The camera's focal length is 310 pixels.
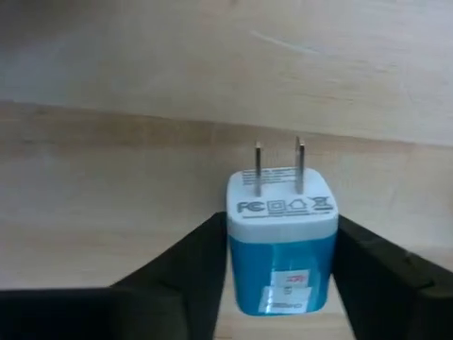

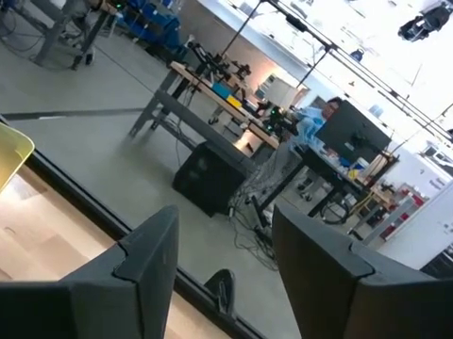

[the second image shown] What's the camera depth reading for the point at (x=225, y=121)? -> 3.891 m
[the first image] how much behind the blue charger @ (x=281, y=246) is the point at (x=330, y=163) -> 0.022 m
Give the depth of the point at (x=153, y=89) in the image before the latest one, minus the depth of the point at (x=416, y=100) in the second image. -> -3.783 m
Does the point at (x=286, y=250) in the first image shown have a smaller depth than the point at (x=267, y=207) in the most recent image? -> yep
